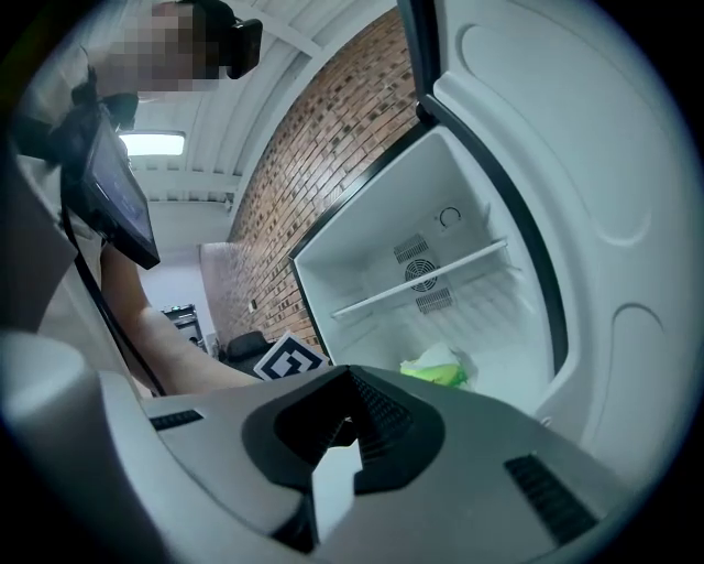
Operator: Estimate the distance between the camera and the surface at (243, 337). Give it in cm. A rough figure will do. Digits only.
Robot: 102
Operator: the depth at the surface at (378, 128)? Give it in cm. A rough figure will do. Digits only.
Robot: 50
Operator: How far away from the viewer does the surface at (353, 343) sit? Give it in cm. A rough figure will do. Digits only.
Robot: 38
Operator: what is distance of the surface at (279, 152) to the camera
Give it in cm. A rough figure will do. Digits only.
Robot: 91
